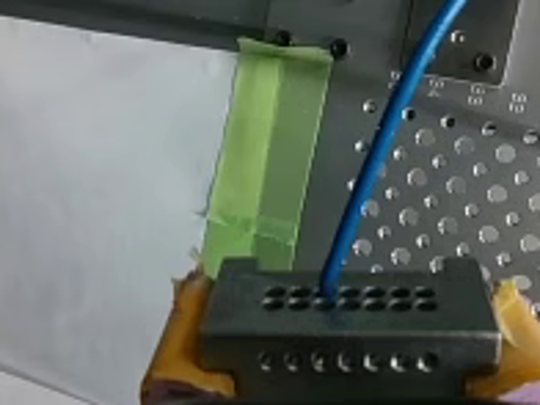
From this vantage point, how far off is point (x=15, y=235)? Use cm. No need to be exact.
~49 cm.
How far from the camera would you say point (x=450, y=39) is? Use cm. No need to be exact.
~39 cm.
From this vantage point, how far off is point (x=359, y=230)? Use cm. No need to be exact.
~42 cm.
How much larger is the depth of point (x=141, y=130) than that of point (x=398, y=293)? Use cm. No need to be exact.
~33 cm.
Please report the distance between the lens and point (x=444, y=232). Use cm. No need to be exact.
~40 cm.
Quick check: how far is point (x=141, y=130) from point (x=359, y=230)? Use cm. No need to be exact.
~13 cm.
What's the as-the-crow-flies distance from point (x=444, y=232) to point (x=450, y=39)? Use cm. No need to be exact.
~9 cm.
